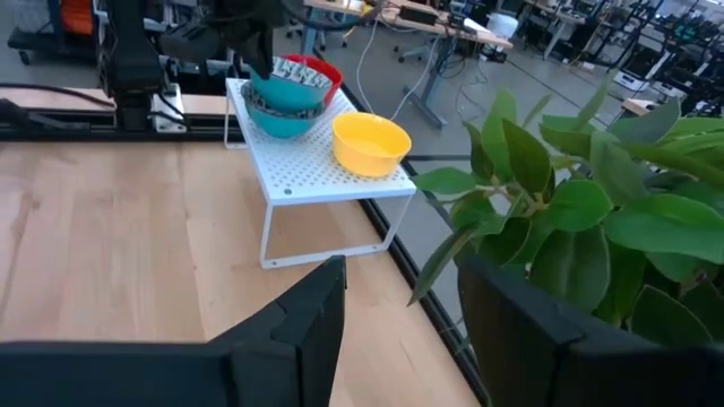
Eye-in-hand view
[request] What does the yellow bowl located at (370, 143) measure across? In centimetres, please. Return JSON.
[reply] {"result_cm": 11.2}
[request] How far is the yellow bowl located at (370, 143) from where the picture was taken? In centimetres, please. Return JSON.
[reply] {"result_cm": 57.1}
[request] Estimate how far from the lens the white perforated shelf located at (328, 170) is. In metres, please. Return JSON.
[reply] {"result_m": 0.515}
